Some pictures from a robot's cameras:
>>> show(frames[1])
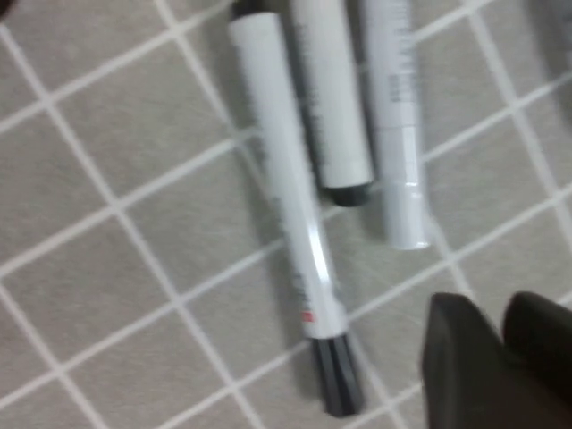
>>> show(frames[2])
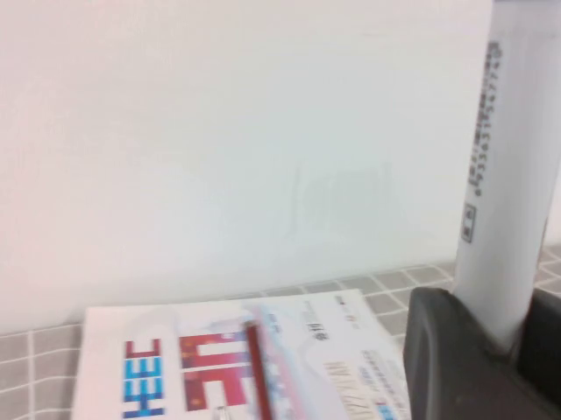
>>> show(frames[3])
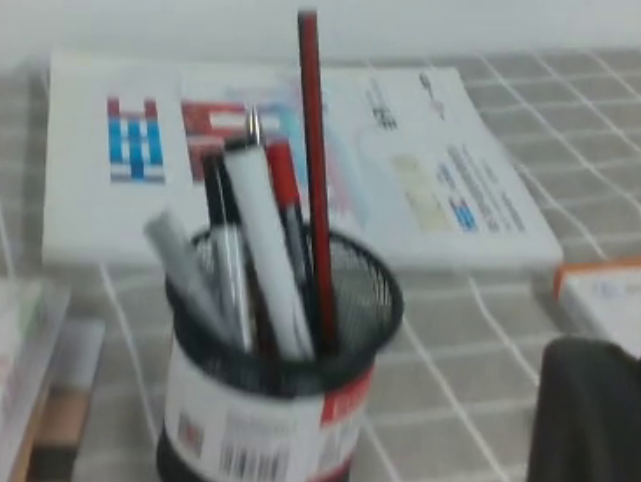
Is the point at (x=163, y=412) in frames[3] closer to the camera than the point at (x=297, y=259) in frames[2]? Yes
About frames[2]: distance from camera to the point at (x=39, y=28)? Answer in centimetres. 41.3 centimetres
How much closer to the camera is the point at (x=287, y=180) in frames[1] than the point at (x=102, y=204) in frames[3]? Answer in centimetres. 39.0 centimetres
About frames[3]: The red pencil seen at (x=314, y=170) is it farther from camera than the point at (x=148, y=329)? No
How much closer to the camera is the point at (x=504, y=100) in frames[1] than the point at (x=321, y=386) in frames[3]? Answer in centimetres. 18.6 centimetres
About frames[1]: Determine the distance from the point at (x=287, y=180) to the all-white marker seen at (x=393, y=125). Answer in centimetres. 3.9 centimetres
